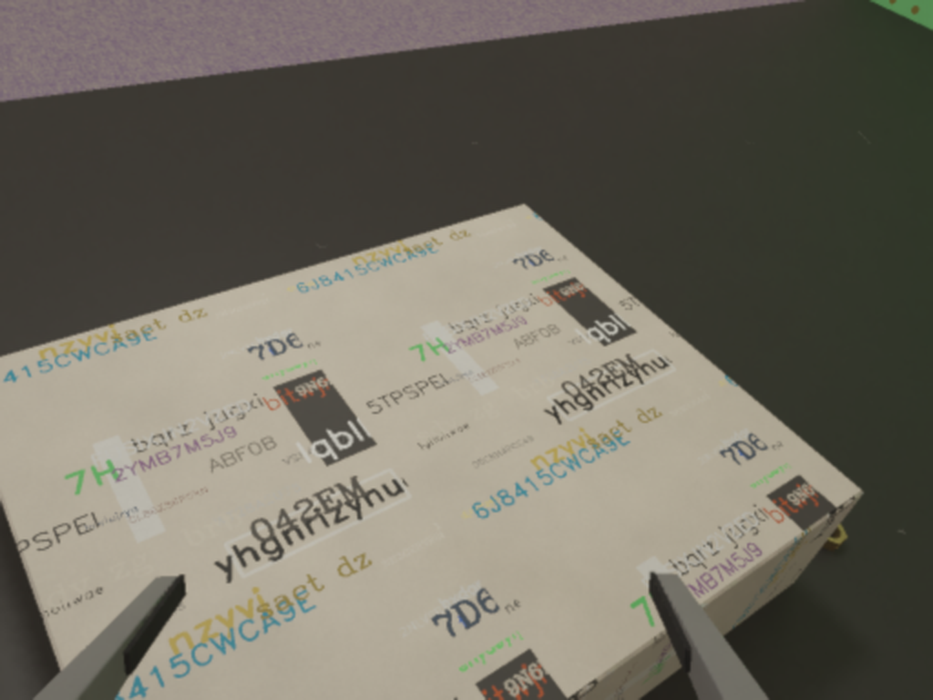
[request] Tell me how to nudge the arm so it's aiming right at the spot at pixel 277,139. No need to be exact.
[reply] Roughly 10cm to the left and 10cm up.
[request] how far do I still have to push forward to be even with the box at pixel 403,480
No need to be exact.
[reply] That'd be 7cm.
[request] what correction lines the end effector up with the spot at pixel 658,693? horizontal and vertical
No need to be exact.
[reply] 7cm to the right and 8cm down in the end effector's frame.
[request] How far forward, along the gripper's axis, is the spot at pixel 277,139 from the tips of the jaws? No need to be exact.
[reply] 32cm more.
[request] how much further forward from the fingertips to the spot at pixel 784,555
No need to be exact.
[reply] 7cm in the pointing direction.
